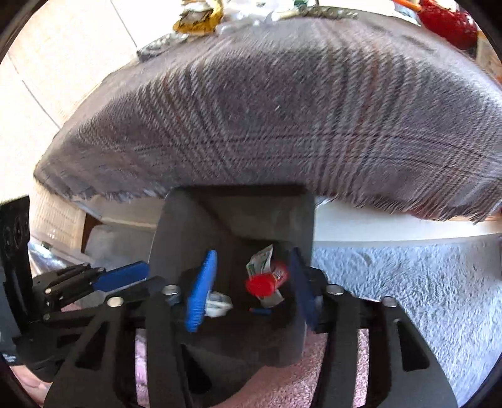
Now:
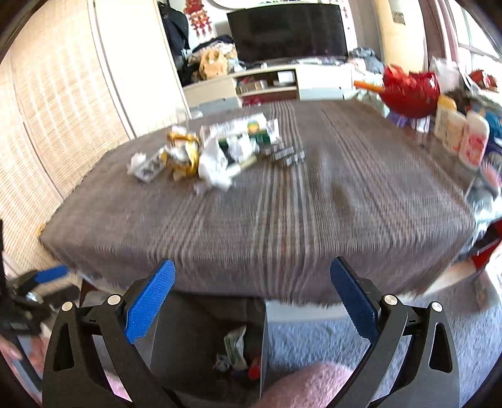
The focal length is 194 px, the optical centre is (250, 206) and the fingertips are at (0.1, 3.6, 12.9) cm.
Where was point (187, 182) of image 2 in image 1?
[205, 36]
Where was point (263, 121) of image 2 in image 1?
out of view
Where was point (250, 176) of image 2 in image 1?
[292, 21]
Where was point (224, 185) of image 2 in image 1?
[260, 16]
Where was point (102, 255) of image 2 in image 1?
[83, 141]
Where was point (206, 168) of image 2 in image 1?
[233, 8]
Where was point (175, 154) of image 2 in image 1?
[191, 7]
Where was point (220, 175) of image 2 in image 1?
[254, 10]
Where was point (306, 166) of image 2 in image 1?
[362, 20]
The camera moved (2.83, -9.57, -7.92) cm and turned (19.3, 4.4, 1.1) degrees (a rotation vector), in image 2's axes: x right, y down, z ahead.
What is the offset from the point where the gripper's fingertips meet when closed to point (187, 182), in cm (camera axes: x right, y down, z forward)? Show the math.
In image 1: (205, 36)
Lens distortion: too large to triangulate
Estimated depth ~ 28.1 cm
Right of the camera ~ -9.6 cm
Down from the camera ~ -3.6 cm
Offset = (right, down, depth) - fingertips = (-9.6, -3.6, 28.1) - (0.1, 3.6, 12.9) = (-9.7, -7.2, 15.2) cm
Between the fingers? no
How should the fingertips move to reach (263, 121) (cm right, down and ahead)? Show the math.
In image 1: out of view, so can't triangulate
Estimated depth ~ 30.5 cm
Right of the camera ~ 2.2 cm
Down from the camera ~ -14.3 cm
Offset = (right, down, depth) - fingertips = (2.2, -14.3, 30.5) - (0.1, 3.6, 12.9) = (2.1, -17.9, 17.6) cm
Between the fingers? no
